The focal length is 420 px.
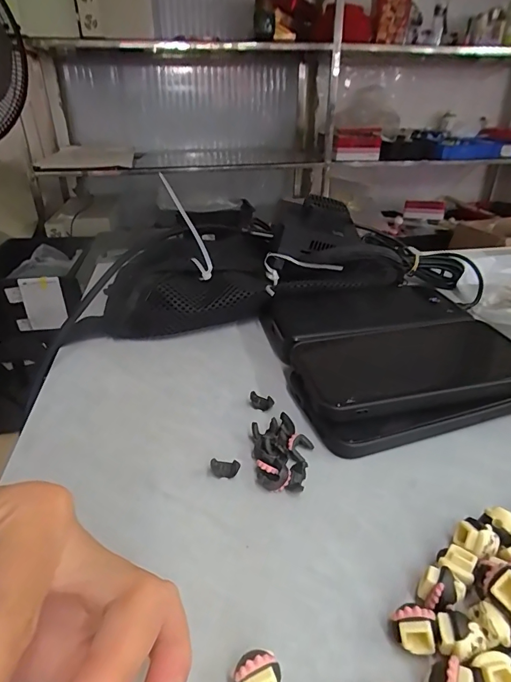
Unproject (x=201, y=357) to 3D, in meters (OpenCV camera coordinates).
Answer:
(-0.043, 0.013, 0.331)

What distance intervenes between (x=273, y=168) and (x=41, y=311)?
4.762ft

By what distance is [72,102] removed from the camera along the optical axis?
2.43 meters

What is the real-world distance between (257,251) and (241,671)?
0.32 metres

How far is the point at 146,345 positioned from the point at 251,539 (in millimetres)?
193

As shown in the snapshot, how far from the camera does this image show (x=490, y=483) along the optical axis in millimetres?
224

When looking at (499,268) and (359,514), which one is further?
(499,268)

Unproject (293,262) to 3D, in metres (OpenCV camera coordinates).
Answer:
(0.035, -0.072, 0.383)

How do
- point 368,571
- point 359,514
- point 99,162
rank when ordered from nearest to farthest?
point 368,571, point 359,514, point 99,162

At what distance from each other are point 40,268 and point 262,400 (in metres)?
2.02

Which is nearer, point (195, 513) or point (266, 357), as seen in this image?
point (195, 513)

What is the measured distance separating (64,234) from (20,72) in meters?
1.18

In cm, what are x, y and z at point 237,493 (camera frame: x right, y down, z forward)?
(-0.9, 7.9, 21.9)

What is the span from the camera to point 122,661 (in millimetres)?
103

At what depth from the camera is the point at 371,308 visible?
1.112ft

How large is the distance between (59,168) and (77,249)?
27.11 inches

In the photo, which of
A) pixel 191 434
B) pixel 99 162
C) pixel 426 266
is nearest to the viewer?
pixel 191 434

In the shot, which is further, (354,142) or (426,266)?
(354,142)

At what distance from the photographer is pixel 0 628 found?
101 millimetres

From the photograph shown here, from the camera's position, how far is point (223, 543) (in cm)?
19.4

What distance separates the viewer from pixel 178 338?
13.70 inches

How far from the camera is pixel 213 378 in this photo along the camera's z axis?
1.010ft

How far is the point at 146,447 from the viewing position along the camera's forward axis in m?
0.25
